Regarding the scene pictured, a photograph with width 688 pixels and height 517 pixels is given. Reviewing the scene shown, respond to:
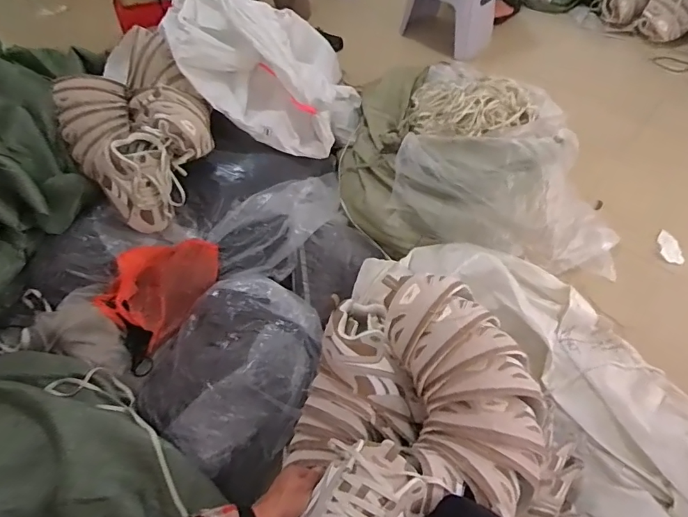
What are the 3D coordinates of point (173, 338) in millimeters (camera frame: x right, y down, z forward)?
(-348, 163, 904)

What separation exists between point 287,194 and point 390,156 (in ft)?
0.978

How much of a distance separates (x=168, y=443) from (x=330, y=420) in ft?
0.899

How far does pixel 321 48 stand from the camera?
1361 mm

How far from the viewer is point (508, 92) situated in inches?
48.51

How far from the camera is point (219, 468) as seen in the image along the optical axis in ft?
2.449

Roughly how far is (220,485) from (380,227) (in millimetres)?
677

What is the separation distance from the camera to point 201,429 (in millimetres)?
759

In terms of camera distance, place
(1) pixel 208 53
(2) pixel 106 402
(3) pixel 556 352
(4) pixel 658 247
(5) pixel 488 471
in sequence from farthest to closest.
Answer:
(4) pixel 658 247 > (1) pixel 208 53 > (3) pixel 556 352 > (2) pixel 106 402 > (5) pixel 488 471

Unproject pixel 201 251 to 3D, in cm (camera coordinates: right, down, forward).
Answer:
(-33.7, -1.7, 104.8)

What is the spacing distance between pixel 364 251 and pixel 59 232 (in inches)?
27.71

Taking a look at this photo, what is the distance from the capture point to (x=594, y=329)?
101.9cm

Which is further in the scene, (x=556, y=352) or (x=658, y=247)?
(x=658, y=247)

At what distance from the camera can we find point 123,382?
847 millimetres

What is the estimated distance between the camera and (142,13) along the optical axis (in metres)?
1.469

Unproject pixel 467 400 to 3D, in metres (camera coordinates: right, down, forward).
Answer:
(0.172, 0.198, 0.616)

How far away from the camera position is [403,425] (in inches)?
26.81

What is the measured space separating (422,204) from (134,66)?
2.589 feet

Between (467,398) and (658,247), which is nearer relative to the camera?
(467,398)

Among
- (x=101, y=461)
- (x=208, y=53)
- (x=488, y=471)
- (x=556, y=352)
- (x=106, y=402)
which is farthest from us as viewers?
(x=208, y=53)

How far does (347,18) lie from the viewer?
197.6cm

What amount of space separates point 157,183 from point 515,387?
82.4cm

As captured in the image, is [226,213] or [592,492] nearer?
[592,492]
